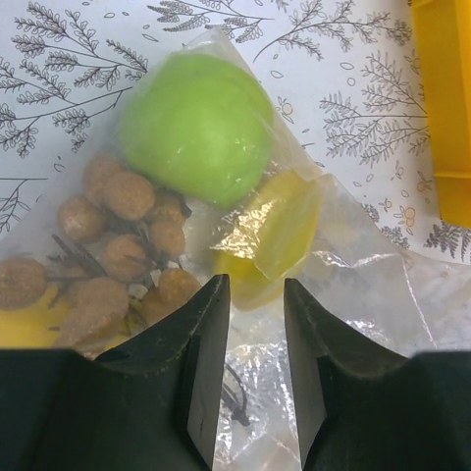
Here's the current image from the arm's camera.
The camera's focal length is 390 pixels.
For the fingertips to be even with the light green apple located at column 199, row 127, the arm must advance 3 in.
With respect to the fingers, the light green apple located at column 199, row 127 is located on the left.
